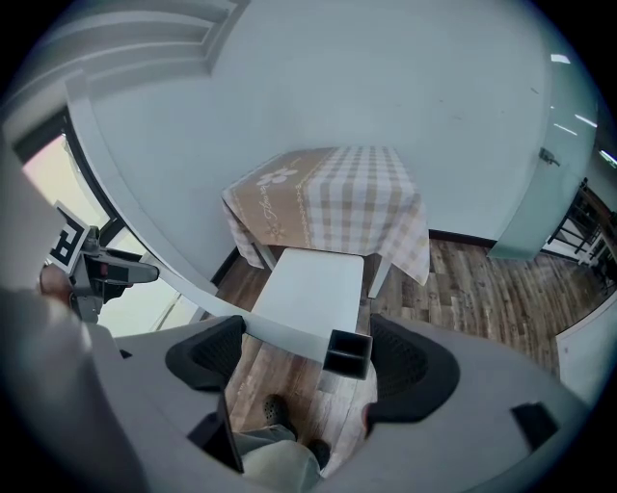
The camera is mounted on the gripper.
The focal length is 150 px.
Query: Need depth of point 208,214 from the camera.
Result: ~39.8 inches
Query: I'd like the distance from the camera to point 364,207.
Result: ~16.8 inches
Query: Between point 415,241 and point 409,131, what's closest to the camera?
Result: point 415,241
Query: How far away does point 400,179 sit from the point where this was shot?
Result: ~15.6 inches
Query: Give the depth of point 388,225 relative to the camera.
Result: ~17.9 inches
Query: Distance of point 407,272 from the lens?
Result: ~19.3 inches
